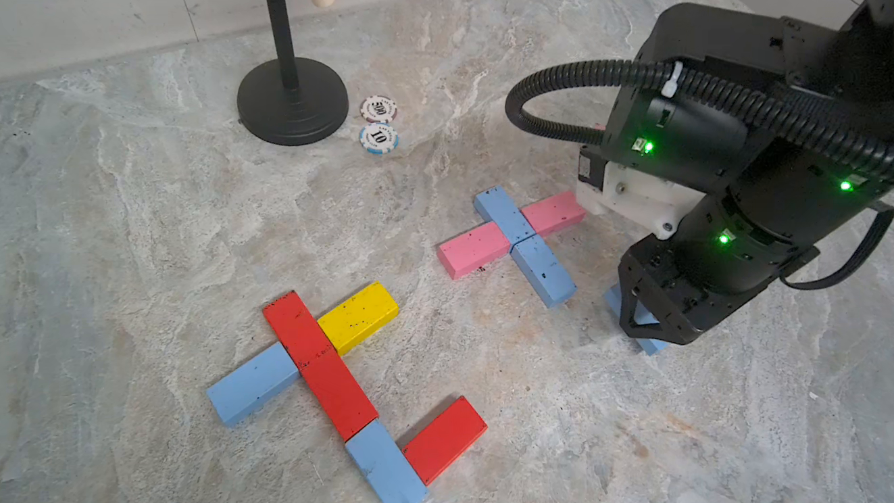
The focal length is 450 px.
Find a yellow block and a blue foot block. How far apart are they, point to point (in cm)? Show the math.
Yellow block: pixel (359, 314), depth ≈ 36.6 cm
Blue foot block: pixel (386, 472), depth ≈ 31.1 cm
Offset across the image ≈ 10.0 cm
Depth offset = 36.6 - 31.1 = 5.5 cm
Distance = sqrt(offset across the image^2 + depth offset^2) = sqrt(10.0^2 + 5.5^2) = 11.4 cm
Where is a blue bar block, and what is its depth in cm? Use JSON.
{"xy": [255, 381], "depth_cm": 32.9}
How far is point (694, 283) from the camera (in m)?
0.294
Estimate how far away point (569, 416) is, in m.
0.356
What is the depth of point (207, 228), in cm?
40.7
